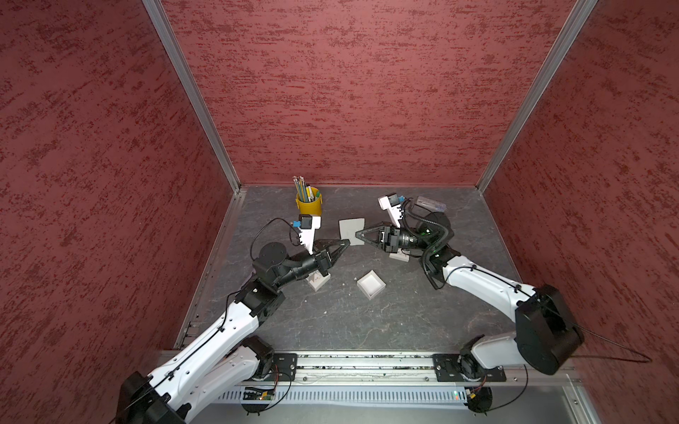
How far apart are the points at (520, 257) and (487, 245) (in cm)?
12.0
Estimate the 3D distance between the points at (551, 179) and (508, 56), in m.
0.42
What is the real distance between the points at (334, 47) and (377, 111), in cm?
26.4
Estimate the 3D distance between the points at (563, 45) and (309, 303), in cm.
114.1
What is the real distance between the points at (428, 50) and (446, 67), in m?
0.09
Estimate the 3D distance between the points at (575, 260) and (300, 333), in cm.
86.2
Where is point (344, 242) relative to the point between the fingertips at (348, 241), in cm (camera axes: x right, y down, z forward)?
-0.8, 0.0, -1.1
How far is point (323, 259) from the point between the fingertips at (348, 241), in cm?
9.8
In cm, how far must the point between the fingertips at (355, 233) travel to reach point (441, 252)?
22.3
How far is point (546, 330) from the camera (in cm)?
43.0
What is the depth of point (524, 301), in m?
0.46
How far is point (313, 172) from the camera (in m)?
1.21
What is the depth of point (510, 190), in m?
1.06
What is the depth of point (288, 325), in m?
0.83
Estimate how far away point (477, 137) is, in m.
1.07
